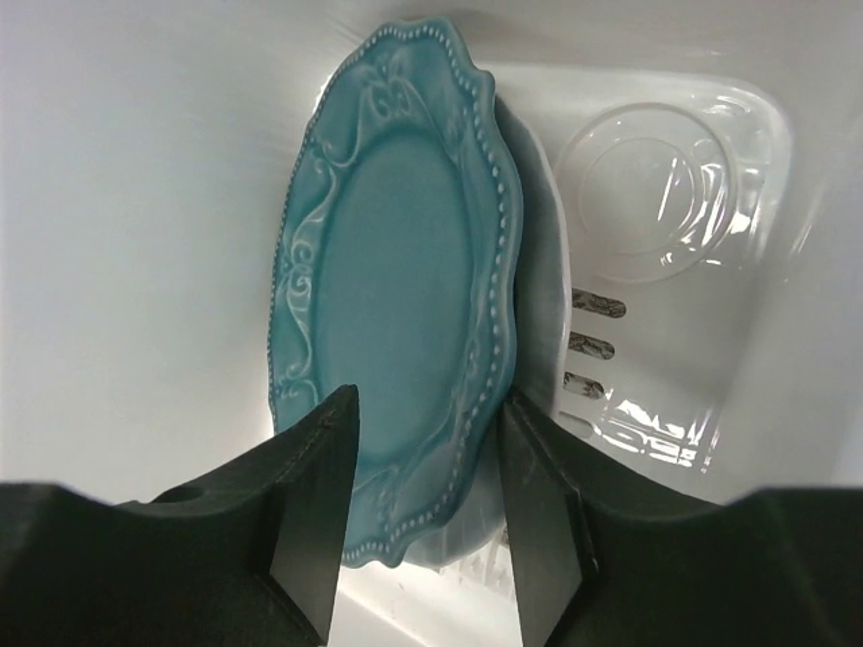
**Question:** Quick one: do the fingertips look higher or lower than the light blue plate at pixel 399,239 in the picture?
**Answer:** lower

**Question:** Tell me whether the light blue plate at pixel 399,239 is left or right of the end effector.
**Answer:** left

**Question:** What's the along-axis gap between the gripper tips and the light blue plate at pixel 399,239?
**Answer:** 72 mm

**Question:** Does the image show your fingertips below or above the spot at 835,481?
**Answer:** above

